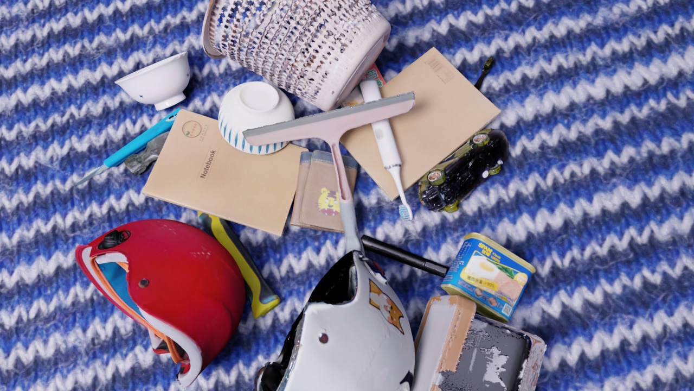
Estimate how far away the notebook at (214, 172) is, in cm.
74.3
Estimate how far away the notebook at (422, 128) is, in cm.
74.4
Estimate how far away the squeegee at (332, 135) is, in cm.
70.6
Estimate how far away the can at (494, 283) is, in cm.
67.6
